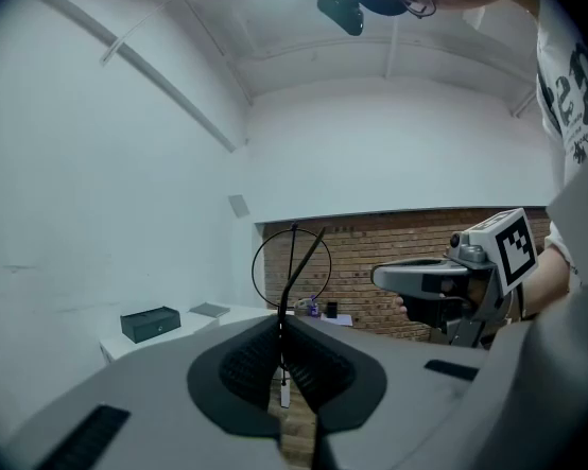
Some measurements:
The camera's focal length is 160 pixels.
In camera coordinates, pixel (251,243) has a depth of 1501 millimetres.
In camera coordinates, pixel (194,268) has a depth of 964 millimetres.
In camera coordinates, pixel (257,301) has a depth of 1494 millimetres.
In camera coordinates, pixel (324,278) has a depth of 1559 millimetres.
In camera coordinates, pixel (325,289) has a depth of 1545 millimetres.
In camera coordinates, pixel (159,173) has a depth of 722 millimetres.
